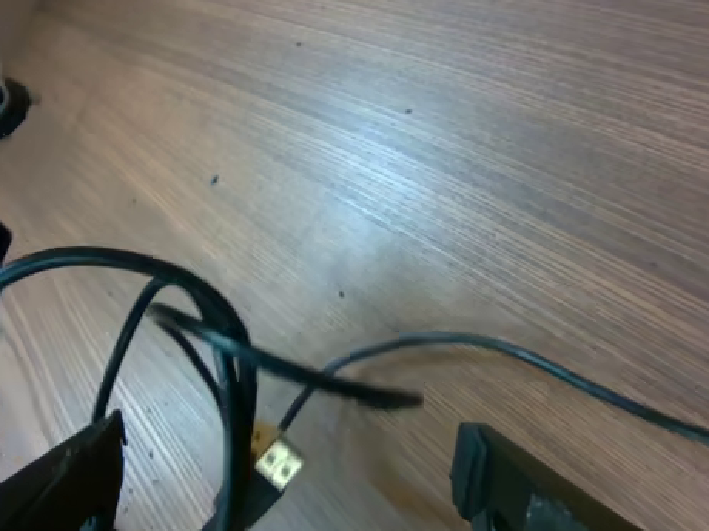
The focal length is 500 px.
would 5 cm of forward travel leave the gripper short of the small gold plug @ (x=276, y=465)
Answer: yes
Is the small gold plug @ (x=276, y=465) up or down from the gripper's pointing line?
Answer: down
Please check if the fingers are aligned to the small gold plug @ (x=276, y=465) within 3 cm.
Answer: no
